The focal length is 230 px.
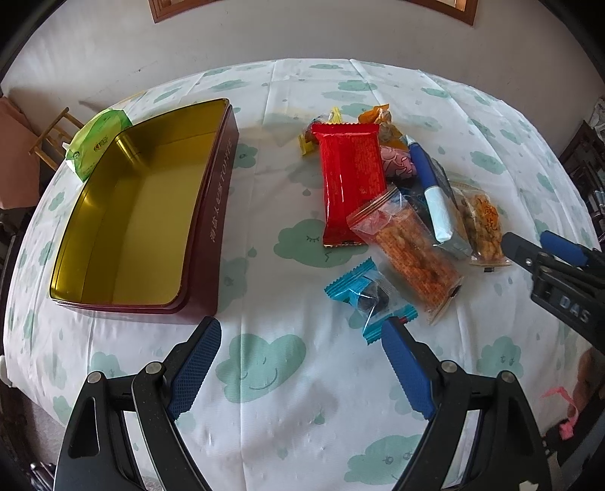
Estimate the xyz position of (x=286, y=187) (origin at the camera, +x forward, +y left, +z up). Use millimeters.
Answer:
(209, 14, 64)

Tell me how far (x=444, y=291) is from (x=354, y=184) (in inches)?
4.29

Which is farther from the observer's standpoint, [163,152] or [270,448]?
[163,152]

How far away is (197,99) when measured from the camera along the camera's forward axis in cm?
31.4

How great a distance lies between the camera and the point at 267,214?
197 mm

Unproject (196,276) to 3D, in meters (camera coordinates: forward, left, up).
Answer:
(0.128, 0.063, -0.012)

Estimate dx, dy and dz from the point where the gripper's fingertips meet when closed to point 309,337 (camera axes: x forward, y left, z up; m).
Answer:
(0.023, -0.006, -0.021)

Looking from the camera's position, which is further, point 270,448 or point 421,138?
point 421,138

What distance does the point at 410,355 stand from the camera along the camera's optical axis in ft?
0.259

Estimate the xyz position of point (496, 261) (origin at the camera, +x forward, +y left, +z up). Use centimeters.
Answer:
(15.9, -17.9, -0.5)

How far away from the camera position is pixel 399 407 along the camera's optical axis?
12.8cm

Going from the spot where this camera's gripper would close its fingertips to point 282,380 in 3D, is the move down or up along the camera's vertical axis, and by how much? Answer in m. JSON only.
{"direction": "down", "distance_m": 0.048}

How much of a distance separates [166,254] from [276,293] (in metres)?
0.106

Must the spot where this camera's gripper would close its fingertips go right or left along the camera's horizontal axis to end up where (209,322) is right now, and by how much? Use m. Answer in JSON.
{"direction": "left", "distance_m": 0.043}

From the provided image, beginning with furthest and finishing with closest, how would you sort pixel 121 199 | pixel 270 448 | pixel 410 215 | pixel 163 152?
pixel 163 152 > pixel 121 199 > pixel 410 215 > pixel 270 448

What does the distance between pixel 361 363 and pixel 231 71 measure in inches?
21.77

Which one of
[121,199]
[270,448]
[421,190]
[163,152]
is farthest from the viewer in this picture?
[163,152]

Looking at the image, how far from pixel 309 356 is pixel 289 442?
6.6 cm

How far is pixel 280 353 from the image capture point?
149 mm

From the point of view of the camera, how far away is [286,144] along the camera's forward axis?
0.237m

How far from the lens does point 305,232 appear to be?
0.616ft

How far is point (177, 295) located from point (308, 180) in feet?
0.505

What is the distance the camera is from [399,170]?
19.2cm

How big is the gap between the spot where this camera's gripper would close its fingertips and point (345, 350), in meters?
0.046

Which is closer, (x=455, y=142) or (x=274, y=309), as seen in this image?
(x=274, y=309)

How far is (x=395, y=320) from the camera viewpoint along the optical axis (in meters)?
0.103

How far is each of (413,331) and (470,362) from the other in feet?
0.204
